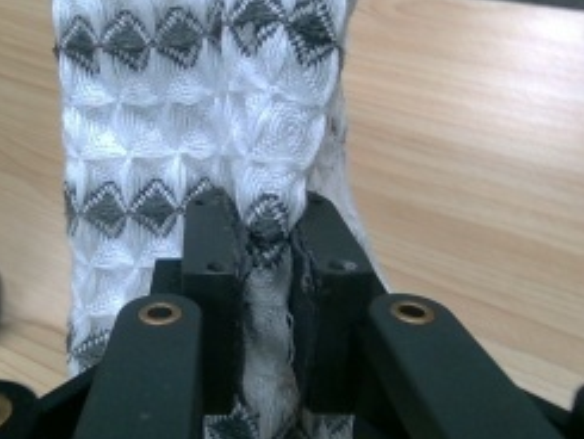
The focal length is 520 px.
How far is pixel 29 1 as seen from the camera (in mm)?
335

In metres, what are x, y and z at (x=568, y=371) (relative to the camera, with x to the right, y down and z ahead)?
(0.092, 0.051, 0.191)

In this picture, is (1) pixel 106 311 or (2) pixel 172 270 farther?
(1) pixel 106 311

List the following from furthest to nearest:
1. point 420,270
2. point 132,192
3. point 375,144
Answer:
point 375,144, point 420,270, point 132,192

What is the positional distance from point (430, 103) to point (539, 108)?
4.7 cm

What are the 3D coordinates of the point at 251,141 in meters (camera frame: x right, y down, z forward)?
(-0.008, -0.014, 0.095)

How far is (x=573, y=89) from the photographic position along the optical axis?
0.848ft

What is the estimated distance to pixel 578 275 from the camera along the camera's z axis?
0.209m

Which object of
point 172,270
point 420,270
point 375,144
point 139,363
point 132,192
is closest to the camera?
point 139,363

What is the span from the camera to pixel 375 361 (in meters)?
0.072

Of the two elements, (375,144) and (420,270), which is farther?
(375,144)

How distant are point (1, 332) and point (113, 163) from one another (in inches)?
5.63

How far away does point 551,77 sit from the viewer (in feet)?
0.862

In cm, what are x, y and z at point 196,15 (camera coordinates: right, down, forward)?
(-1.8, -3.9, 9.7)

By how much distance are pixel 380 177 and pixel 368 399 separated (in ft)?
0.553

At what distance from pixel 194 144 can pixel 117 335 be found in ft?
0.168

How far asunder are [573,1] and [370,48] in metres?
1.215

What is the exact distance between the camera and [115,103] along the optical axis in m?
0.106

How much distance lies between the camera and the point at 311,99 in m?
0.094

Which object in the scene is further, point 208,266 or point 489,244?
point 489,244

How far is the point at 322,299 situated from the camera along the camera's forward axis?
0.257 ft

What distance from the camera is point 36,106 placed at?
10.95 inches

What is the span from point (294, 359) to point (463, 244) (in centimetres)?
14.5
